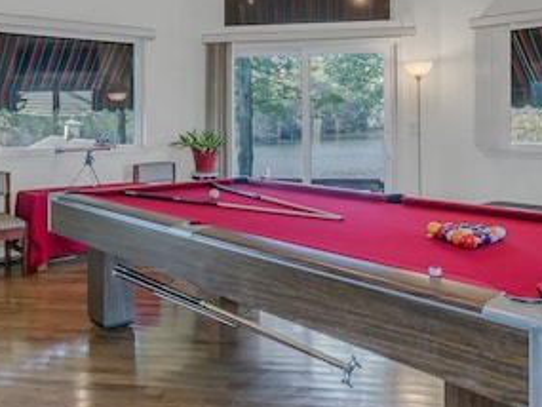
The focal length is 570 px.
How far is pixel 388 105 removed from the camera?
5839 mm

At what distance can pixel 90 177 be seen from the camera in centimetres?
530

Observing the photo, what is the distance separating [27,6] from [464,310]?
4559 millimetres

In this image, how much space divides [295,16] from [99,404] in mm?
4310

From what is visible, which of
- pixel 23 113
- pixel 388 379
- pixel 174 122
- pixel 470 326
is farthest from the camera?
pixel 174 122

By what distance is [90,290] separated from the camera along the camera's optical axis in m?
3.39

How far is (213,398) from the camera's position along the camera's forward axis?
2.64m

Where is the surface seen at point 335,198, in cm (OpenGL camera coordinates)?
(32, 4, -313)

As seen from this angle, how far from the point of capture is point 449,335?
59.9 inches

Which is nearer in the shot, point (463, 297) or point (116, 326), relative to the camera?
point (463, 297)

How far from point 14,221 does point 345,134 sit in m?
3.34

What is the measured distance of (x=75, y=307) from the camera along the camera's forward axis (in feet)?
12.1

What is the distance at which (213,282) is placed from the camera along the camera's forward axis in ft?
6.97

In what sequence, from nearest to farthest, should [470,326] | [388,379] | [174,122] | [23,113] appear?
[470,326] → [388,379] → [23,113] → [174,122]

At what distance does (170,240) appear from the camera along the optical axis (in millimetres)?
2290

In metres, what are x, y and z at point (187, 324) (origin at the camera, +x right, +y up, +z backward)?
(-0.51, -0.70, -3.46)

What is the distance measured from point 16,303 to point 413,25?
431 cm

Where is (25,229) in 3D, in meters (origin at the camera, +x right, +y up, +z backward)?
(-1.94, -0.20, -4.34)

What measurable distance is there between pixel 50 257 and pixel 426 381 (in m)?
3.14

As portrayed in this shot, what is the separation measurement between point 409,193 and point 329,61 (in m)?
1.52

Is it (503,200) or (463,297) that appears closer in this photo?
(463,297)

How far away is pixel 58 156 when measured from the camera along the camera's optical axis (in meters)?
5.08

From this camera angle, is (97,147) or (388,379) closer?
(388,379)
